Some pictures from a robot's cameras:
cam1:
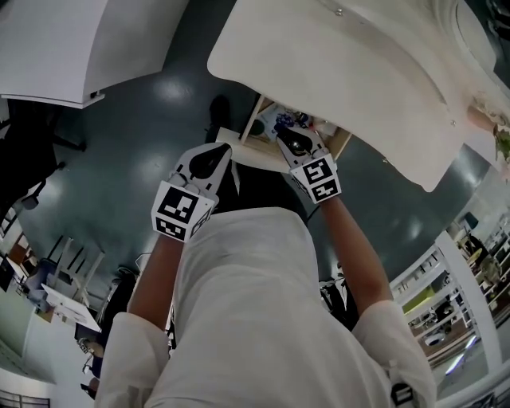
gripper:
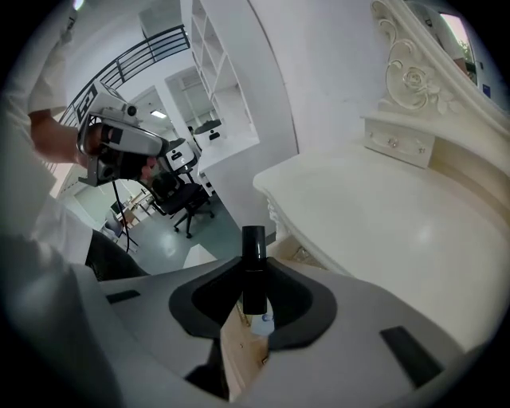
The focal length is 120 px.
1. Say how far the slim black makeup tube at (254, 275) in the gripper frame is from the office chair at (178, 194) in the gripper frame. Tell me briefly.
About 157.0 cm, straight-line.
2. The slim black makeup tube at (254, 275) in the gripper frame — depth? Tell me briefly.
Estimated at 9.8 cm.
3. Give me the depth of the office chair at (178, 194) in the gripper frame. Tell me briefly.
Around 134.7 cm.
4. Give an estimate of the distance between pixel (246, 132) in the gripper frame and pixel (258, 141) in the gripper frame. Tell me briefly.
Best guess: 69.5 cm.
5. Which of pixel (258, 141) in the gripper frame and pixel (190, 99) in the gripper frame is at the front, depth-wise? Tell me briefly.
Pixel (258, 141) in the gripper frame is closer.
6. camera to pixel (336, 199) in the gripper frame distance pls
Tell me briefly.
It's about 16.5 cm away.
